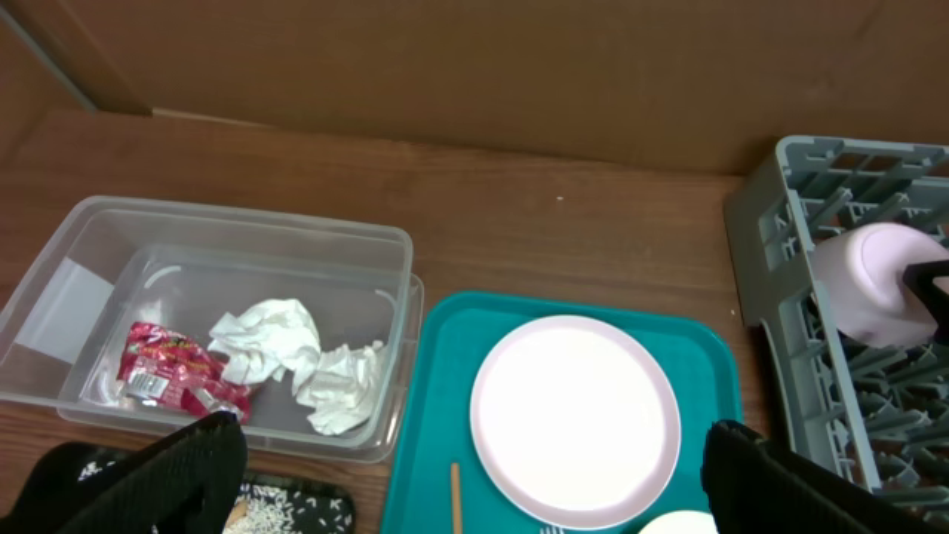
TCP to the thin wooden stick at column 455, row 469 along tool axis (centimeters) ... 23.1
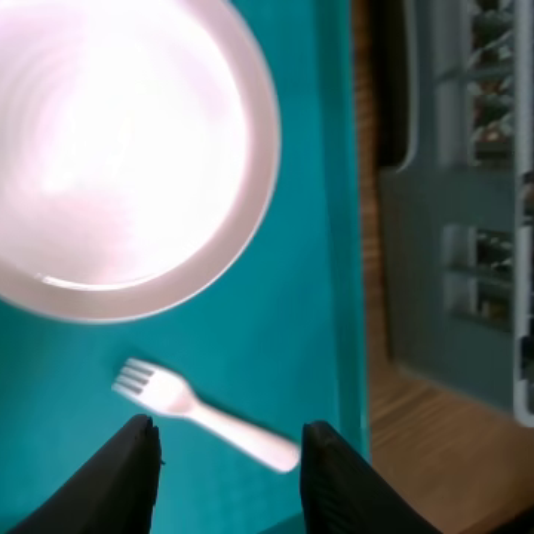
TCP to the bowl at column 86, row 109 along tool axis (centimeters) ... 18.7
